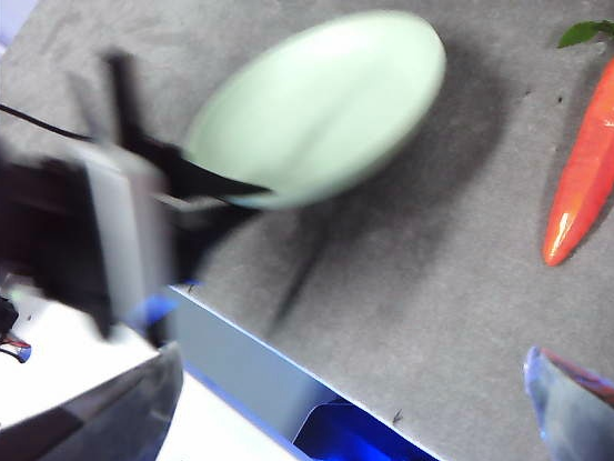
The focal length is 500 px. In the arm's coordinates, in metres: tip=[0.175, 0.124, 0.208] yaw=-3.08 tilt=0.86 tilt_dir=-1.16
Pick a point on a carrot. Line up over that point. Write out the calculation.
Carrot: pixel (600, 154)
Spot straight below the gripper: (477, 434)
Gap right in the image ≈ 0.093 m
Gap up in the image ≈ 0.153 m
Image right, in the arm's axes = (cos(yaw), sin(yaw)) = (cos(-3.08), sin(-3.08)) = (-0.998, -0.062)
Image up, in the arm's axes = (-sin(yaw), cos(yaw)) = (0.062, -0.998)
Move = gap right × image right + gap up × image up = 0.093 × (-0.998, -0.062) + 0.153 × (0.062, -0.998) = (-0.083, -0.158) m
Target = tip + move = (0.175, 0.124) + (-0.083, -0.158) = (0.092, -0.034) m
Length of the move = √((-0.083)² + (-0.158)²) = 0.178 m
Lined up before the move (within 0.02 m)? 0.178 ≥ 0.02, so no
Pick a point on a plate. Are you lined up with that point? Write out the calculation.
Plate: pixel (318, 107)
Spot straight below the gripper: (477, 434)
Gap right in the image ≈ -0.099 m
Gap up in the image ≈ 0.251 m
Image right, in the arm's axes = (cos(yaw), sin(yaw)) = (cos(-3.08), sin(-3.08)) = (-0.998, -0.062)
Image up, in the arm's axes = (-sin(yaw), cos(yaw)) = (0.062, -0.998)
Move = gap right × image right + gap up × image up = -0.099 × (-0.998, -0.062) + 0.251 × (0.062, -0.998) = (0.114, -0.244) m
Target = tip + move = (0.175, 0.124) + (0.114, -0.244) = (0.289, -0.120) m
Length of the move = √(0.114² + (-0.244)²) = 0.269 m
Lined up (within 0.02 m)? 0.269 ≥ 0.02, so no
